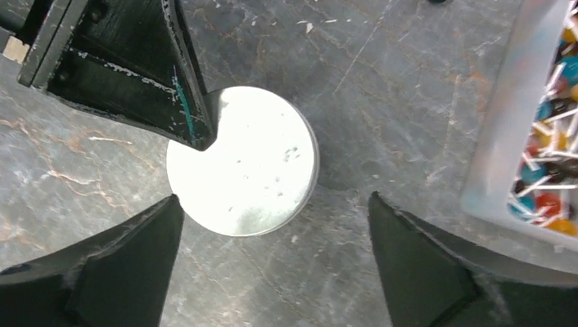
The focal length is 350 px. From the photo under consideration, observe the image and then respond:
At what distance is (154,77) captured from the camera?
158 millimetres

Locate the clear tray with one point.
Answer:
(506, 121)

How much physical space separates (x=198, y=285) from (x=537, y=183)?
243mm

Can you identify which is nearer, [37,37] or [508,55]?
[37,37]

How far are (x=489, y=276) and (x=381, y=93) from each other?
210mm

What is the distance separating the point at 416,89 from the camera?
0.26 m

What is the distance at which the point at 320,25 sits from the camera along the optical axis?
26.8 cm

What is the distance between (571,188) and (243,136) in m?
0.22

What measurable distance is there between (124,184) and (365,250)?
7.22 inches

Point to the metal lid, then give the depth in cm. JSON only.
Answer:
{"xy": [248, 170], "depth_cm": 19.0}

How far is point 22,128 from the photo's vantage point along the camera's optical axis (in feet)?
0.86

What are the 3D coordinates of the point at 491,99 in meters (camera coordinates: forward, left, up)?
(0.260, -0.147, 0.047)

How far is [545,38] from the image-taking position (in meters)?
0.22

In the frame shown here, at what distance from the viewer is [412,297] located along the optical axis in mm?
103

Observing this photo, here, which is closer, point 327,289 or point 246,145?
point 246,145

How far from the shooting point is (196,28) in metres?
0.27

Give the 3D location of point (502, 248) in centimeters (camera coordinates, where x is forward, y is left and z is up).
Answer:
(25.5, -15.1, -6.0)

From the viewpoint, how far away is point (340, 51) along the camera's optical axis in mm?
266

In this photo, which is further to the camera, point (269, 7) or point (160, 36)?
point (269, 7)
